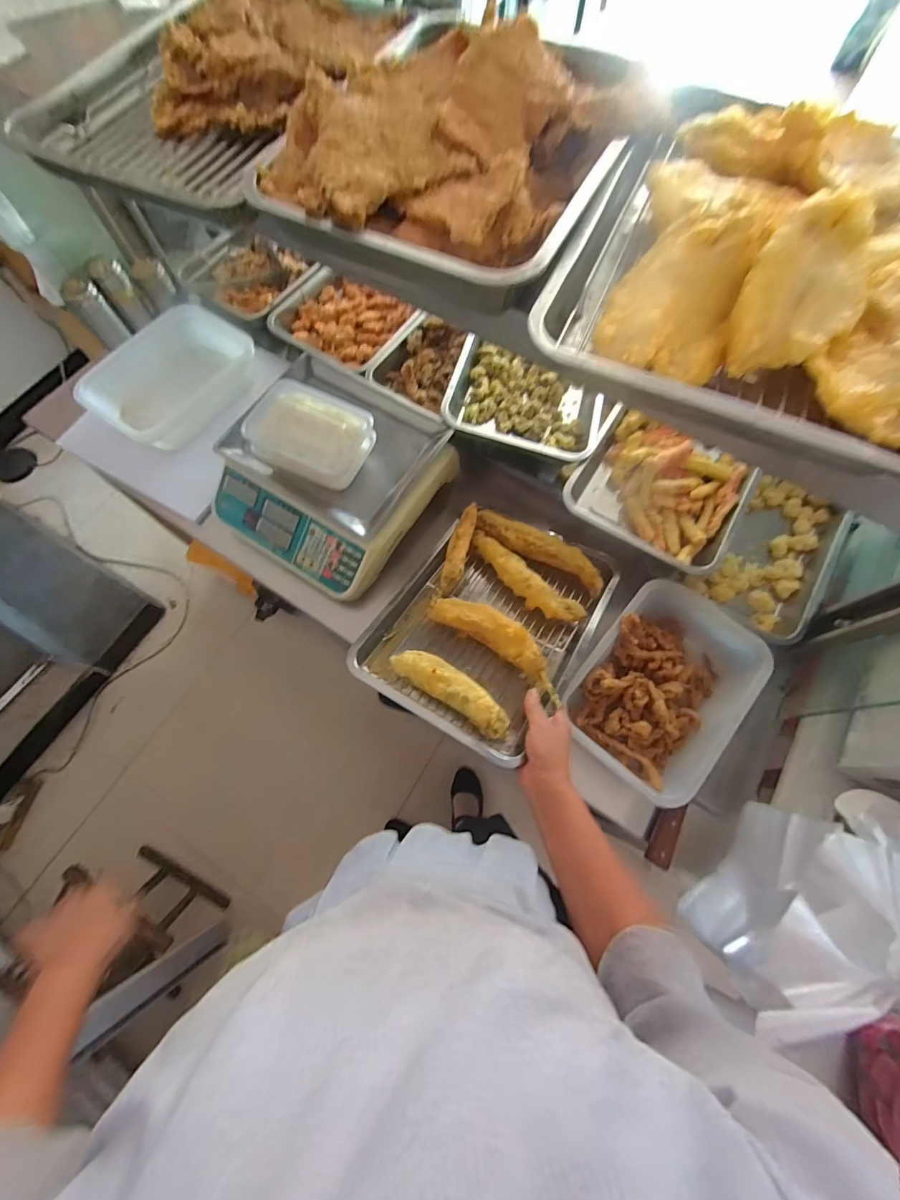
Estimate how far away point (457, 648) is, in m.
0.63
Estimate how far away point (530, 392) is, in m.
0.74
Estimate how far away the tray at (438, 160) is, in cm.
36.2
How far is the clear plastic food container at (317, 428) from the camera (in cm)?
66.7
